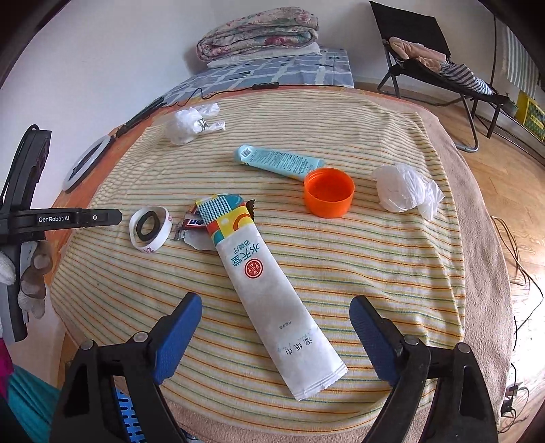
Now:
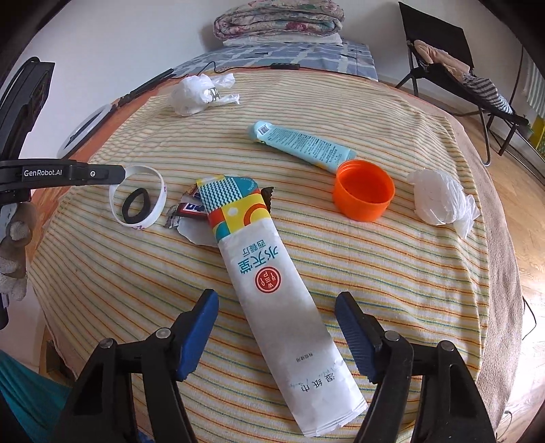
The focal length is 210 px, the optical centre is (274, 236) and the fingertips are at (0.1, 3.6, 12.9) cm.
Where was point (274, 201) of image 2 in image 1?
[257, 210]
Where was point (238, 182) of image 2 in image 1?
[228, 199]
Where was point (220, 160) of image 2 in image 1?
[213, 182]
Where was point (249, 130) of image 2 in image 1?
[234, 154]
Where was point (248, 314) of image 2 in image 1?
[241, 296]
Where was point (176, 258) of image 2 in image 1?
[184, 262]
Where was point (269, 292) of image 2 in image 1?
[255, 277]
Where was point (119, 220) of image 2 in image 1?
[134, 239]
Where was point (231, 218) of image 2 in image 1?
[223, 227]
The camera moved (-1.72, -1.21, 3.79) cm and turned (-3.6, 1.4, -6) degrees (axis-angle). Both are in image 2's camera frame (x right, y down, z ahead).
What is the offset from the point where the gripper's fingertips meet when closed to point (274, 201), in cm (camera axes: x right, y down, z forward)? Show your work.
Match in image 1: (257, 210)
Lens distortion: small
With the camera's turn undone = (257, 210) rotated by (3.6, -1.4, 6) degrees = (255, 194)
Disparity in x = 255 - 274 = -19 px
Pixels from centre = 255 - 274 = -19 px
Depth = (focal length * move right - pixels from centre * move ahead) / disparity = (210 * (-1.72) - (-19) * 3.79) / (-19) = (-361.2 - (-72.01)) / (-19) = -289.19 / (-19) = 15.2 cm
Right of the camera = (x - centre x) * depth / focal length = (274 - 274) * 15.2 / 210 = 0.0 cm
Down from the camera = (y - centre y) * depth / focal length = (201 - 236) * 15.2 / 210 = -2.5 cm
Offset = (right, down, depth) - fingertips = (0.0, -2.5, 15.2) - (0.1, 3.6, 12.9) = (-0.1, -6.1, 2.3) cm
Between the fingers? no
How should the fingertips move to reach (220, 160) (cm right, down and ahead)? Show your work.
Match in image 1: (213, 182)
Lens distortion: small
With the camera's turn undone = (213, 182) rotated by (3.6, -1.4, 6) degrees = (213, 161)
Disparity in x = 213 - 220 = -7 px, too small to triangulate
Depth by eye: about 18.7 cm
Right of the camera: about -5.1 cm
Down from the camera: about -7.3 cm
Offset = (right, down, depth) - fingertips = (-5.1, -7.3, 18.7) - (0.1, 3.6, 12.9) = (-5.2, -10.9, 5.8) cm
Between the fingers? no
